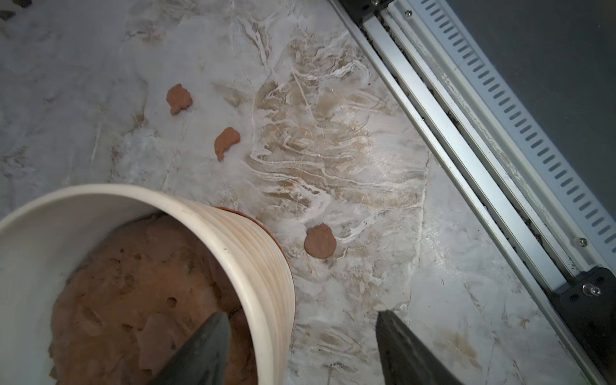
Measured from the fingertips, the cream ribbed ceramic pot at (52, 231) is 0.176 m away.
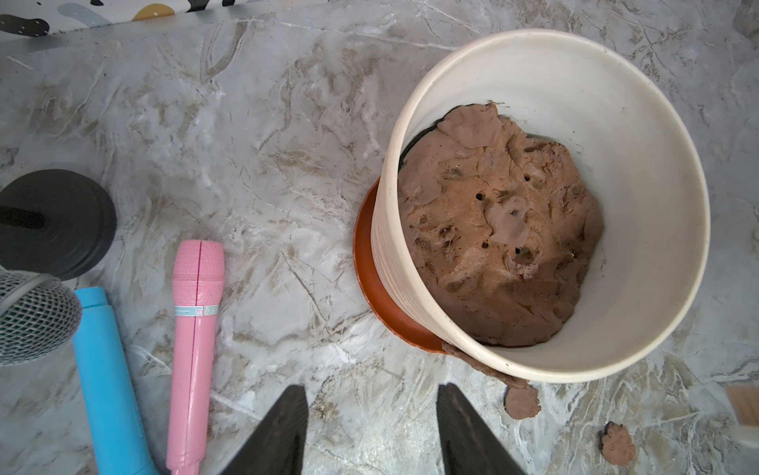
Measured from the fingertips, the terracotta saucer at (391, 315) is 0.200 m away.
